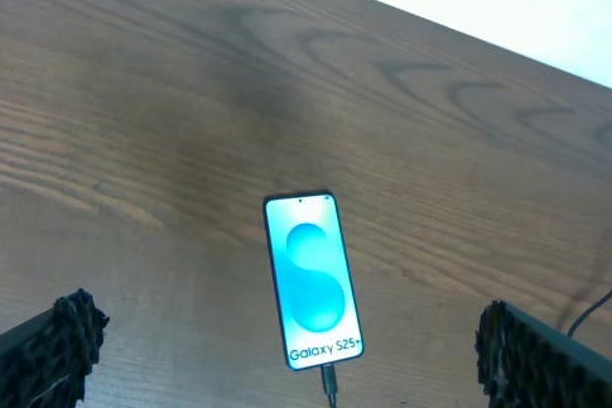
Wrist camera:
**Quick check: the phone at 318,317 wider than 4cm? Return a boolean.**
true

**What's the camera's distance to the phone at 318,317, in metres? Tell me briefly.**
In this image, the depth of the phone at 318,317 is roughly 0.379m.

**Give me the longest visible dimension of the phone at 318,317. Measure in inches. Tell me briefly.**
In real life, the phone at 318,317 is about 6.2in long.

